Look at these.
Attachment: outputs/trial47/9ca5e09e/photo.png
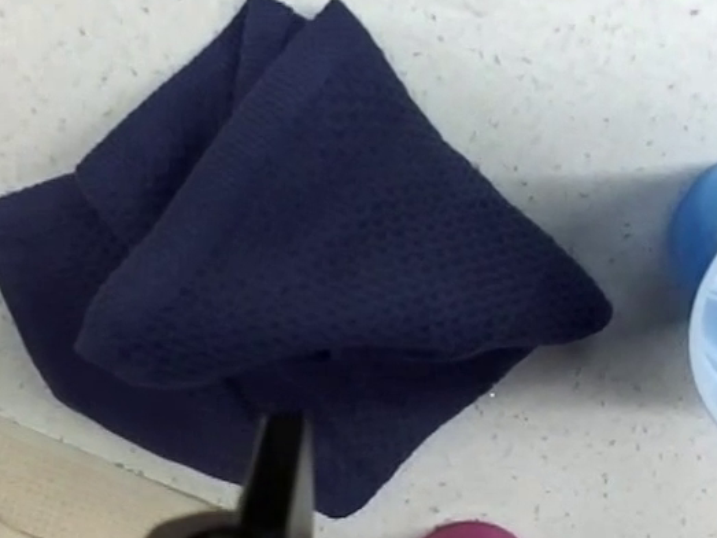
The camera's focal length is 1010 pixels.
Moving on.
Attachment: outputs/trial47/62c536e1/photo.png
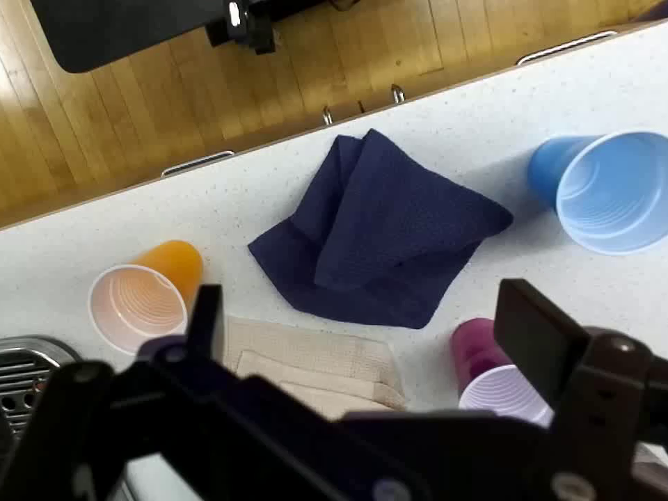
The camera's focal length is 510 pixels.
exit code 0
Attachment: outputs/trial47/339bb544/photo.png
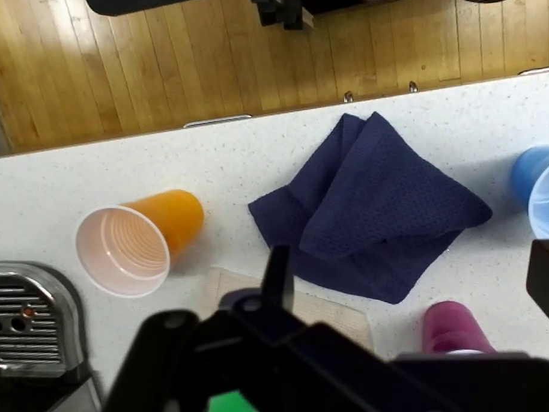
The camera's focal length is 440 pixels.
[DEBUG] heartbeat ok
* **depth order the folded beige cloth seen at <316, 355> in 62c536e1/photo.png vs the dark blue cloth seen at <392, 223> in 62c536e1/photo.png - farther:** The folded beige cloth.
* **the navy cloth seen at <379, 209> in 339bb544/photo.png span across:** 183 mm.
